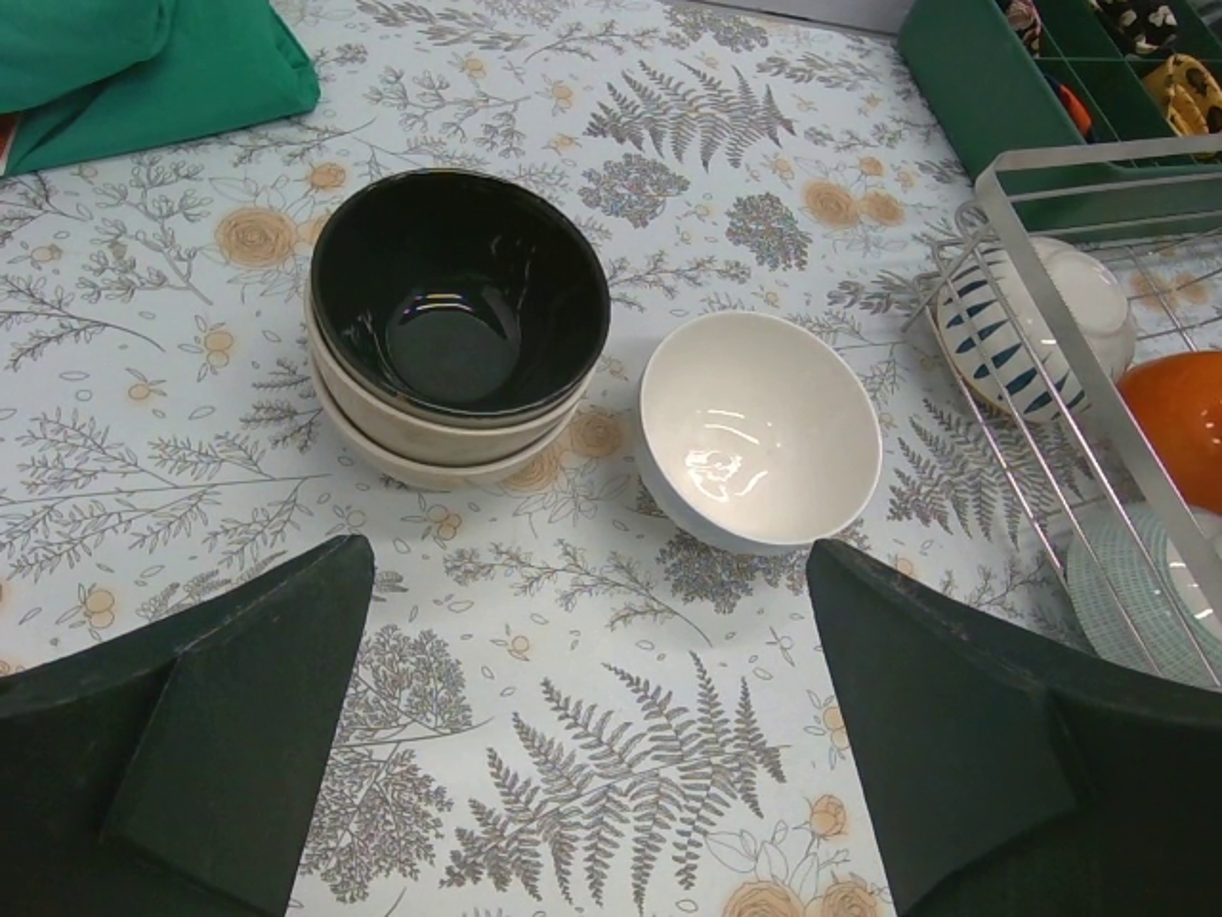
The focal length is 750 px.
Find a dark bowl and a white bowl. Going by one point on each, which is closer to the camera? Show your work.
Dark bowl: pixel (461, 297), depth: about 32.4 cm
White bowl: pixel (760, 457), depth: about 37.7 cm
Comparison: 32.4 < 37.7
Answer: dark bowl
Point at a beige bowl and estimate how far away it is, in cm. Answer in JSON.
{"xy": [422, 440], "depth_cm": 27.3}
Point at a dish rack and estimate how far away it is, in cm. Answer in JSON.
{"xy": [1165, 247], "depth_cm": 57.0}
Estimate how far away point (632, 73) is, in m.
0.51
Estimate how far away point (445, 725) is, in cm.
31.6
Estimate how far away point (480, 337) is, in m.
0.32
